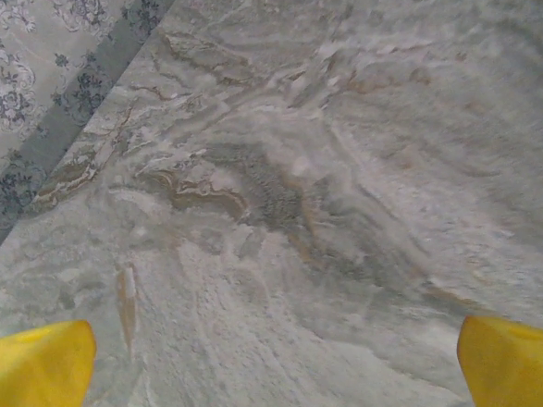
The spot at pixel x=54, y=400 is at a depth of 78 mm.
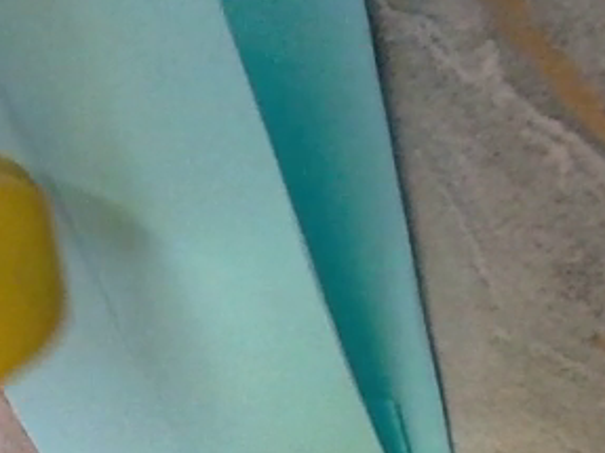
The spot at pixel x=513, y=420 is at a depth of 68 mm.
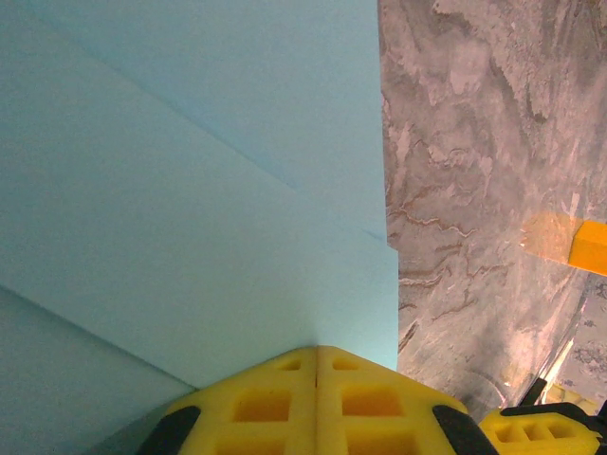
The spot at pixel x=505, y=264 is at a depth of 196 mm.
